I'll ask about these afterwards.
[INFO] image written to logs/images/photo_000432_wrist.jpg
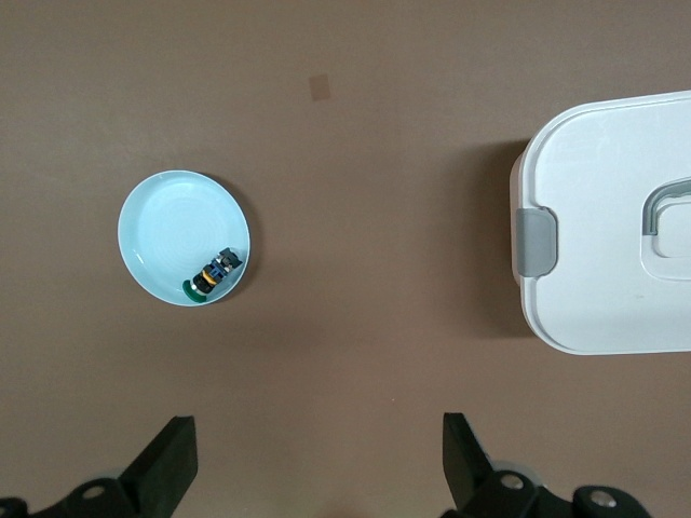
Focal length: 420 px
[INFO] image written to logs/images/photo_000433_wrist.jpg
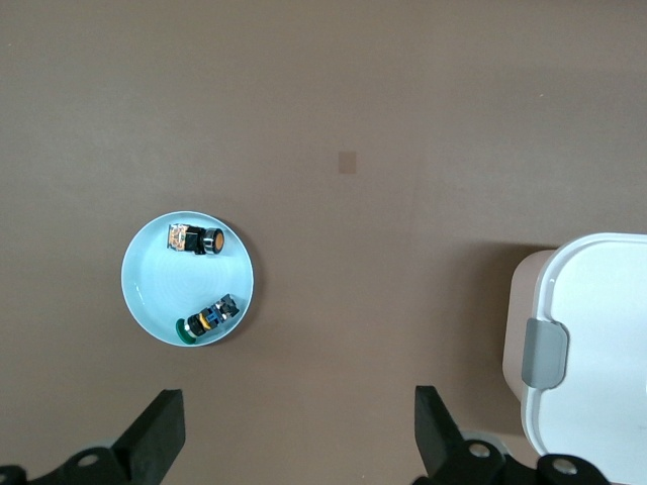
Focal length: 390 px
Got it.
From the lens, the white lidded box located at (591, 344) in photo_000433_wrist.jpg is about 36.2 cm away.
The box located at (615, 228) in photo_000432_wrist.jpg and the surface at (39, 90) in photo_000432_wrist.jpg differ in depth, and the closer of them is the box located at (615, 228) in photo_000432_wrist.jpg.
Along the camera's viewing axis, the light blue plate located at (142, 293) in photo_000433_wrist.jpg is 55.3 cm out.
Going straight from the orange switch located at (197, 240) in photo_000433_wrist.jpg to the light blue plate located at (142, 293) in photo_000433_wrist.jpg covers 12.4 cm.
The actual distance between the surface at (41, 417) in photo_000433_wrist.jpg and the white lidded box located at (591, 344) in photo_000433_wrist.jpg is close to 71.9 cm.
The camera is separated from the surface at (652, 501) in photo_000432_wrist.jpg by 59.6 cm.
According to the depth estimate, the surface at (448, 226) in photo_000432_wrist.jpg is 54.4 cm from the camera.
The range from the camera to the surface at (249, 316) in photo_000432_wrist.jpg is 59.3 cm.
